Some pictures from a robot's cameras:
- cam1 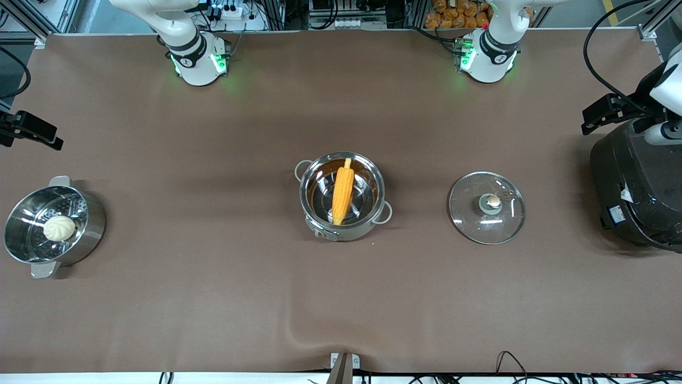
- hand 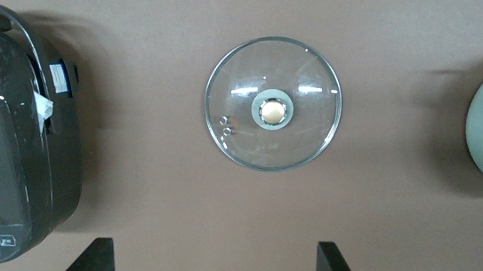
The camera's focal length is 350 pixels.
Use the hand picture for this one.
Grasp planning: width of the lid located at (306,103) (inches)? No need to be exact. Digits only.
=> 10
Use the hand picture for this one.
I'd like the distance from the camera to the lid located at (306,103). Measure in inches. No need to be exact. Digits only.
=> 24
